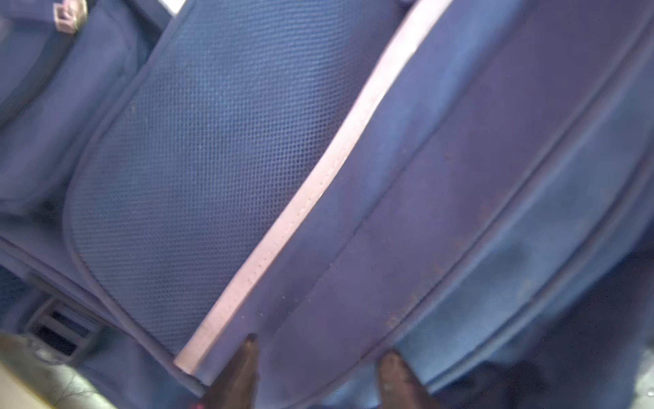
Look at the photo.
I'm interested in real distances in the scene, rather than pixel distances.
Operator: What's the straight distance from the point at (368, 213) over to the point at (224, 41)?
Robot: 10.2cm.
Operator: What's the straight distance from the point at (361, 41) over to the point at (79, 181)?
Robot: 15.1cm.
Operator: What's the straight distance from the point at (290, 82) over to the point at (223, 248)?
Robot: 8.0cm.
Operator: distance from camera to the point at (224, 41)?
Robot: 10.8cm.
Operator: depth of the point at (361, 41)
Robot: 10.4cm.
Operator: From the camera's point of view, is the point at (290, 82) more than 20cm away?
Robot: No.
